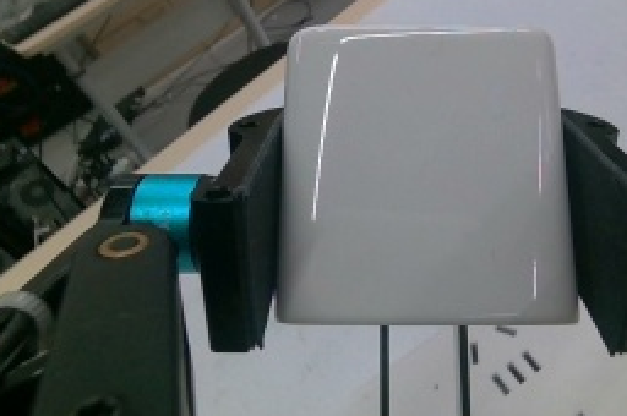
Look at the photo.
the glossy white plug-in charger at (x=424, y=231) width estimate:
1.9 inches.
